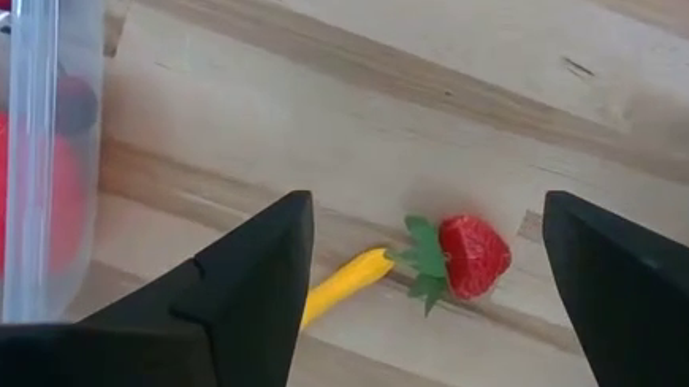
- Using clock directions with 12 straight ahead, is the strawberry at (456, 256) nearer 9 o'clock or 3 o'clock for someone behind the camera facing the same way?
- 3 o'clock
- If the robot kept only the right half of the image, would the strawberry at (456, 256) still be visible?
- yes
